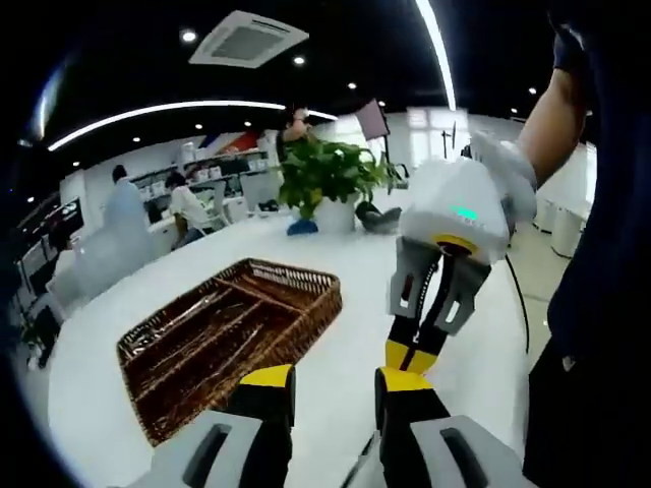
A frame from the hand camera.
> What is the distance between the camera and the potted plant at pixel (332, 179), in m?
roughly 0.556 m
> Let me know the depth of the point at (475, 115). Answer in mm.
roughly 2931 mm
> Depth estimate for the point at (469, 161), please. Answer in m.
roughly 0.094 m
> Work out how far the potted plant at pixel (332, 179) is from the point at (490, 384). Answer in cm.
roughly 56.6 cm
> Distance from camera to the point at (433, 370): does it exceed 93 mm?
yep
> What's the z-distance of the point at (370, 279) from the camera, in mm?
roughly 422 mm
